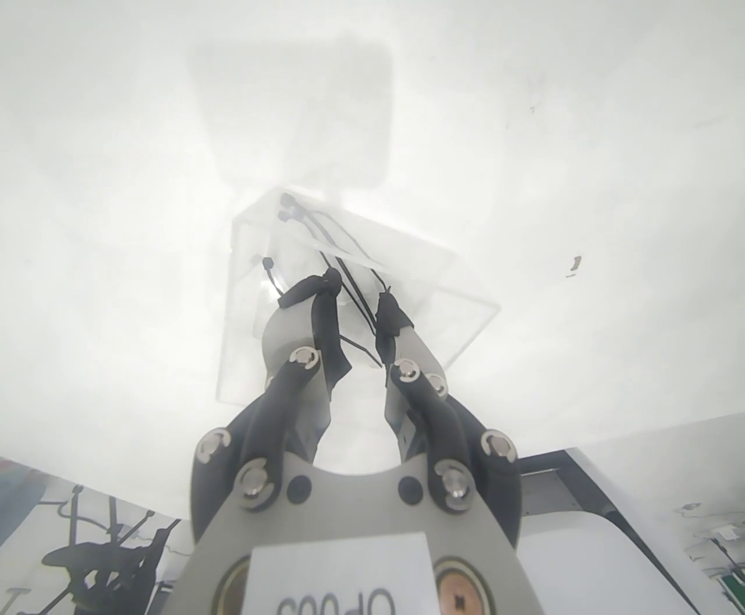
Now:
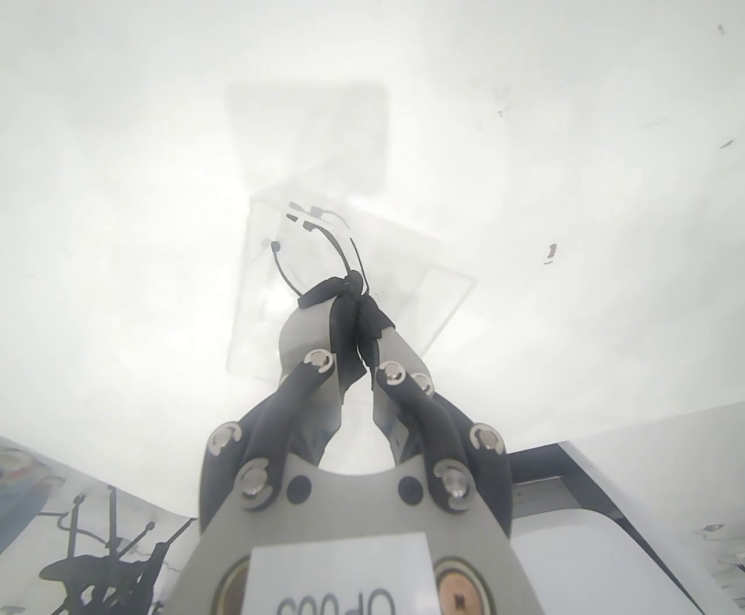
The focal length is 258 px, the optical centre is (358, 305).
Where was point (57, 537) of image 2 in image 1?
[58, 525]
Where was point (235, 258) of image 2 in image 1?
[222, 270]
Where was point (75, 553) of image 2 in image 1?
[77, 540]
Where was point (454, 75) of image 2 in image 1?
[479, 61]
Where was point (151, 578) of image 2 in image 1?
[153, 562]
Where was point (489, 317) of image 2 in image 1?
[501, 331]
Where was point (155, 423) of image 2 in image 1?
[143, 436]
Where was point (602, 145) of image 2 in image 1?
[643, 147]
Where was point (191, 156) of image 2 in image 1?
[165, 157]
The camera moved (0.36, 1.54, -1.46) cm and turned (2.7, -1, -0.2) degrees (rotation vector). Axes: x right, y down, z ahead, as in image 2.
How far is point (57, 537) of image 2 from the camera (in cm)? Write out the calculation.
Match in image 1: (58, 525)
Lens distortion: small
Without the rotation = (58, 525) rotated by (-2.7, 1, 0.2) degrees = (55, 541)
Disparity in y = 541 - 537 = 4 px, too small to triangulate
Depth ≈ 201.5 cm
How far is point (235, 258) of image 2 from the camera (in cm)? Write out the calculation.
Match in image 1: (222, 270)
Lens distortion: small
Without the rotation = (222, 270) rotated by (-2.7, 1, 0.2) degrees = (228, 282)
Disparity in y = 282 - 258 = 24 px
Pixels from centre = 282 - 305 = -23 px
Depth = (focal length · move down - pixels from centre · move ahead) / disparity = (258 · 1.54 - (-23) · (-1.46)) / 24 = (397.32 - 33.58) / 24 = 363.74 / 24 = 15.2 cm
